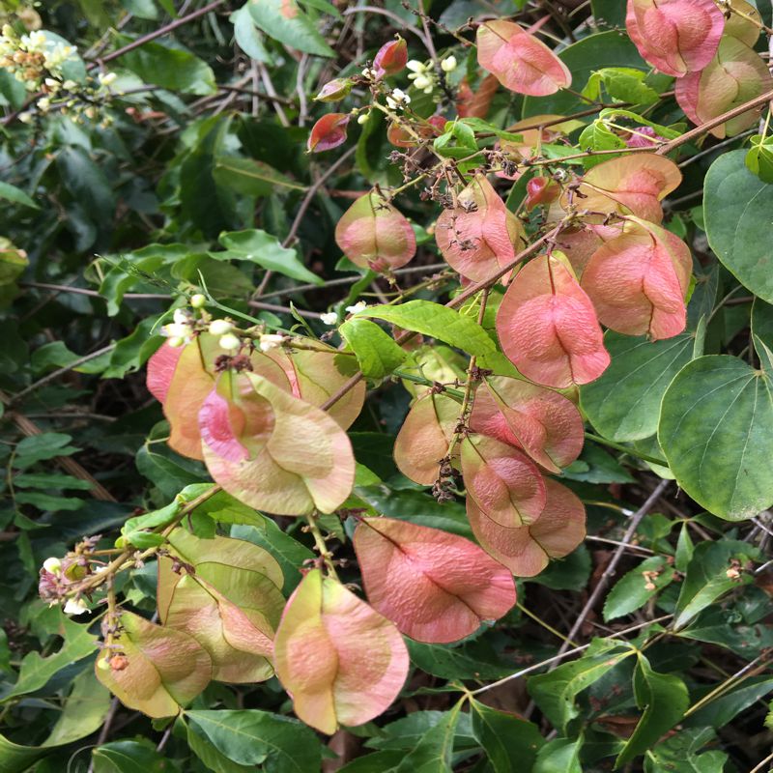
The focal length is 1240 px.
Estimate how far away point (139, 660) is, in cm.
33.2
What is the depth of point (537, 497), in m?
0.341
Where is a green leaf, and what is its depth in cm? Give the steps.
Pixel: (437, 325)
Edges: (360, 311), (496, 347)
Size in the image = √((496 − 360)² + (347 − 311)²) = 141 px
True size ≈ 3.7 cm
Depth = focal length × true size / size in the image = 1240 × 3.7 / 141 = 32.5 cm
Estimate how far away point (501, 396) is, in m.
0.347
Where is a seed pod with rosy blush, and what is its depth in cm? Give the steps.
Pixel: (375, 234)
Edges: (346, 211), (409, 260)
Size in the image = √((409 − 346)² + (260 − 211)²) = 80 px
True size ≈ 2.7 cm
Depth = focal length × true size / size in the image = 1240 × 2.7 / 80 = 41.9 cm
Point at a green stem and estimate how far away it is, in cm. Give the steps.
Pixel: (626, 449)
Edges: (585, 434), (668, 465)
Size in the image = √((668 − 585)² + (465 − 434)²) = 89 px
True size ≈ 3.0 cm
Depth = focal length × true size / size in the image = 1240 × 3.0 / 89 = 41.8 cm
